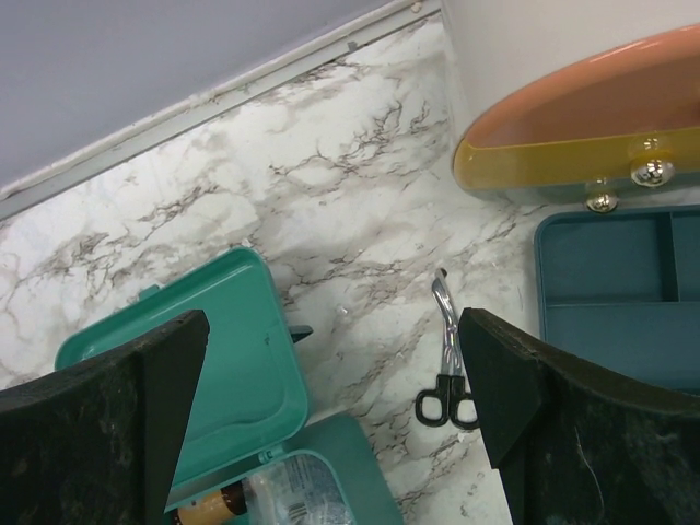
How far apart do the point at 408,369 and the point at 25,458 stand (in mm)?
363

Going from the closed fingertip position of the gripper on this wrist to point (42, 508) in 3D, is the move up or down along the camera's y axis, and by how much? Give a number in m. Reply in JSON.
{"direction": "down", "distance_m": 0.022}

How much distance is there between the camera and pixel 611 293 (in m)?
0.375

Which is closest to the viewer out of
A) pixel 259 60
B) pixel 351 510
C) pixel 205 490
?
pixel 351 510

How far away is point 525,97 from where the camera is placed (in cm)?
19.1

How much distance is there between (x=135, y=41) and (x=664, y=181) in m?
0.437

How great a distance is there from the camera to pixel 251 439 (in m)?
0.319

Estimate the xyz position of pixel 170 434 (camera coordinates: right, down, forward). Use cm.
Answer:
(-5.0, 4.7, 11.7)

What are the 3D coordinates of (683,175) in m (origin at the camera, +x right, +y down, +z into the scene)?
(0.229, -0.061, 0.294)

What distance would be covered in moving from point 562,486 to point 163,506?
9.8 cm

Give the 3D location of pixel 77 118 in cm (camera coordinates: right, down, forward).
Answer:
(-29.7, -15.7, 45.9)

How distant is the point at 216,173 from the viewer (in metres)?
0.465

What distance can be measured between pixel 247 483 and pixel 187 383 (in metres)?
0.262

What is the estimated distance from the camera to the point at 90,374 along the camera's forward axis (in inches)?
3.50

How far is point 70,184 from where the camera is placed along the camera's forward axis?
503 mm

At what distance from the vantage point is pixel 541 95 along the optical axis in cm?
18.6

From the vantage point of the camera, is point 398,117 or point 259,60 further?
point 259,60

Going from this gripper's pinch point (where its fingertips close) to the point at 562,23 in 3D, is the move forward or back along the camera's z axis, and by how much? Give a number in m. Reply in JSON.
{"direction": "forward", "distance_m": 0.028}

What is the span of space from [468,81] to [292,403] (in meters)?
0.244

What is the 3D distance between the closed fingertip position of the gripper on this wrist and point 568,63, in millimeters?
140

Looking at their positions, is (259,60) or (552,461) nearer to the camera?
(552,461)

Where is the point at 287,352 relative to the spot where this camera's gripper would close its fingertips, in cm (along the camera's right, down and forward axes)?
(-4.3, 4.9, 18.1)

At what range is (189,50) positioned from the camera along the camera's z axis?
0.426 meters

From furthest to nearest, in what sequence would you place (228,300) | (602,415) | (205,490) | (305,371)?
(305,371) → (228,300) → (205,490) → (602,415)

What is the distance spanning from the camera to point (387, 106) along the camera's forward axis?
0.434 metres

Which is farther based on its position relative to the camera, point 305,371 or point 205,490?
point 305,371

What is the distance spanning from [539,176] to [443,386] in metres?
0.207
